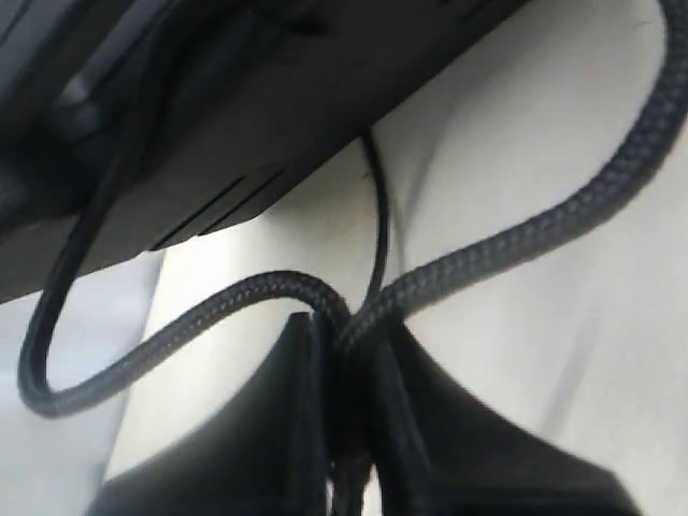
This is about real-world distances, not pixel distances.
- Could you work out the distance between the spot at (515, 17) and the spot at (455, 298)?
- about 14.3 cm
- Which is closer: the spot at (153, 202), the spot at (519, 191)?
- the spot at (153, 202)
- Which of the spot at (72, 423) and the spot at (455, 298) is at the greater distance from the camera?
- the spot at (72, 423)
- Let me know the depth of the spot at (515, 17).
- about 26.7 cm
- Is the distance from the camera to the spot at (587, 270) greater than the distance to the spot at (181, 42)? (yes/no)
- yes
